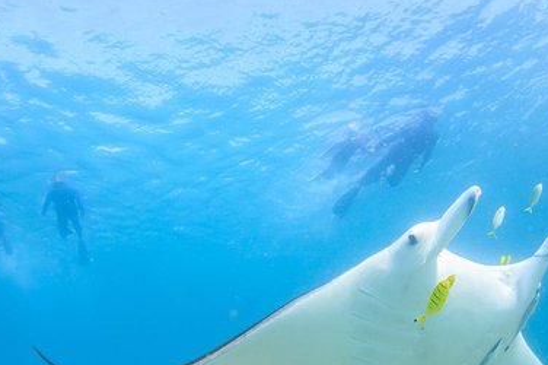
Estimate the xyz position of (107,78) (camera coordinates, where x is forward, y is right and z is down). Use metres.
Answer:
(19.01, -5.39, -3.37)

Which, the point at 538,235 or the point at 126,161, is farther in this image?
the point at 538,235

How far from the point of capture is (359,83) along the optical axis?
67.0ft

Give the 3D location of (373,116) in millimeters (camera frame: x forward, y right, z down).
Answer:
(22185, 4077, -2669)

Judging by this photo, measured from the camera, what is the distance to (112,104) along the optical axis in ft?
67.1

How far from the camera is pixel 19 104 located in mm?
20219

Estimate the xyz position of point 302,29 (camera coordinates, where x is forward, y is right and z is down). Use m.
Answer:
(17.70, 0.95, -4.76)

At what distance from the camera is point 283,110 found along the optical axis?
21.7 metres

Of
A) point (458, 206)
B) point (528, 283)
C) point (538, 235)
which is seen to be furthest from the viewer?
point (538, 235)

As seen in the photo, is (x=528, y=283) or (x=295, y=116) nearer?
(x=528, y=283)

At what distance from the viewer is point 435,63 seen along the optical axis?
65.9 ft

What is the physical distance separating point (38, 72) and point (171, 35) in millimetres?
4556

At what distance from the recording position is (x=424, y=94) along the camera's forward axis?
21654 millimetres

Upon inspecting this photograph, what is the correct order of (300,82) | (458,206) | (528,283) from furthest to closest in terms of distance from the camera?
(300,82)
(528,283)
(458,206)

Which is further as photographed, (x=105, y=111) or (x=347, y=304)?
(x=105, y=111)

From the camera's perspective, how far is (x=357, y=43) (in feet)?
60.5

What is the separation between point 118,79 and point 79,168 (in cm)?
699

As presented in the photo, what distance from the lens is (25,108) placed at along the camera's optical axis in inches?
805

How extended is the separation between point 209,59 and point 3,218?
1657 centimetres

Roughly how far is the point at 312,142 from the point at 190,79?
263 inches

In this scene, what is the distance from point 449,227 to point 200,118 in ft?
64.3

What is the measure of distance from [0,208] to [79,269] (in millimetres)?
14868

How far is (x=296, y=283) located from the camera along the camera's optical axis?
188 feet
